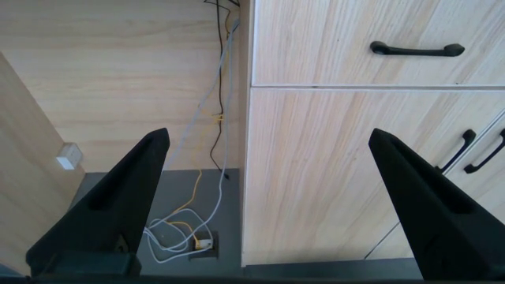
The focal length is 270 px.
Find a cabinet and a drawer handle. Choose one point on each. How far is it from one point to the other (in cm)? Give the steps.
Cabinet: at (316, 173), depth ≈ 52.4 cm
Drawer handle: at (417, 50), depth ≈ 32.5 cm
Offset in the image plane ≈ 18.1 cm
Depth offset = 52.4 − 32.5 = 19.9 cm
Distance = √(offset in the image plane² + depth offset²) = √(18.1² + 19.9²) = 26.9 cm
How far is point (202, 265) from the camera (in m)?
1.046
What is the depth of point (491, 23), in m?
0.317
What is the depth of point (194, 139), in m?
1.146
